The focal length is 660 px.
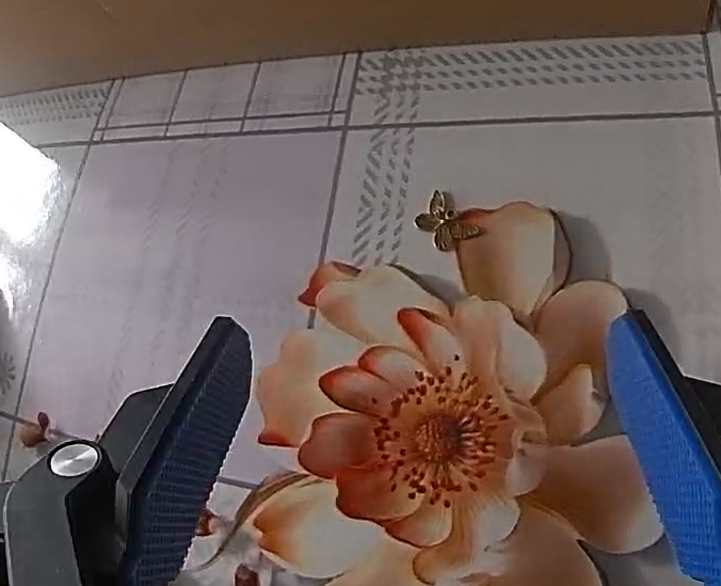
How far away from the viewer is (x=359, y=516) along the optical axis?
5.68 inches

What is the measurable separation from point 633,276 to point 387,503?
2.94 inches

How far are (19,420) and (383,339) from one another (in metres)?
0.123

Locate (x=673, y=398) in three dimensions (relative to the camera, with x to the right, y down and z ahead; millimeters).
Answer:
(44, 17, 86)

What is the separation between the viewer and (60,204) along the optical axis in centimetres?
21.1

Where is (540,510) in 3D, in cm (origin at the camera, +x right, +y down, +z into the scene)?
(3.6, 4.7, 13.1)

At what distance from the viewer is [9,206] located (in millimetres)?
221

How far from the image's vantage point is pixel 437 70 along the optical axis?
17.3 centimetres

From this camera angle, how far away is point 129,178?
202mm

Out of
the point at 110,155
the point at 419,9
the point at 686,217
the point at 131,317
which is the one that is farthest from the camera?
the point at 110,155

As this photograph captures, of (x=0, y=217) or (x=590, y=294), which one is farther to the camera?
(x=0, y=217)

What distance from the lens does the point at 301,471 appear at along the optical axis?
0.152m

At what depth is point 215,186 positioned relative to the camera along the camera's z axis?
0.188m

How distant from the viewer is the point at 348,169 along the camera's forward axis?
0.173 metres

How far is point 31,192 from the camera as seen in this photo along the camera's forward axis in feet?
0.719

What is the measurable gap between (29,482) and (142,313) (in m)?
0.113

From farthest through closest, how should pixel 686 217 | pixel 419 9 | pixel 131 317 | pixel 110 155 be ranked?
pixel 110 155 > pixel 131 317 > pixel 419 9 > pixel 686 217

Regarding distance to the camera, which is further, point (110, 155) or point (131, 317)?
point (110, 155)

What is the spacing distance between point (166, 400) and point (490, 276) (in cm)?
8.4

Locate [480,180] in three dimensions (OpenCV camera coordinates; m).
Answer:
(0.030, -0.028, 0.159)

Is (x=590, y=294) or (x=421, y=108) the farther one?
(x=421, y=108)

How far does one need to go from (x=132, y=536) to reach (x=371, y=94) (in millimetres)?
139

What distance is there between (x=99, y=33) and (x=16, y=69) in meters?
0.060
